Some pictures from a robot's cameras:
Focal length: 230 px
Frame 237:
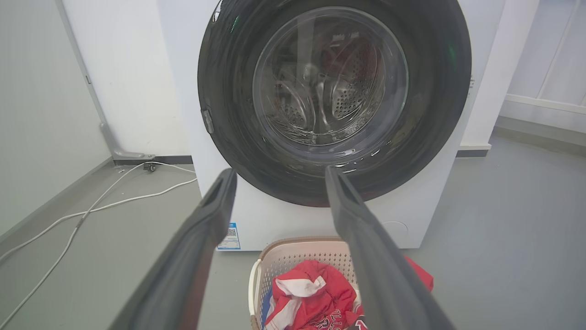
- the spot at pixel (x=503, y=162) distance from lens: 111.2 centimetres.
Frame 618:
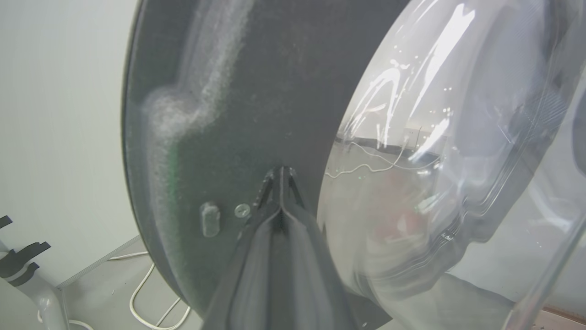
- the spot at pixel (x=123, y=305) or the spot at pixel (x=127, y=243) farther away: The spot at pixel (x=127, y=243).
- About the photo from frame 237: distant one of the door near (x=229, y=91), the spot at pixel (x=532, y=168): The spot at pixel (x=532, y=168).
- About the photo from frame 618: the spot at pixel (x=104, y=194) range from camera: 69.1 centimetres.
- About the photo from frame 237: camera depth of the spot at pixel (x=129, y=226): 81.1 centimetres.
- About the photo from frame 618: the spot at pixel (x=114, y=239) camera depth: 75.7 centimetres.
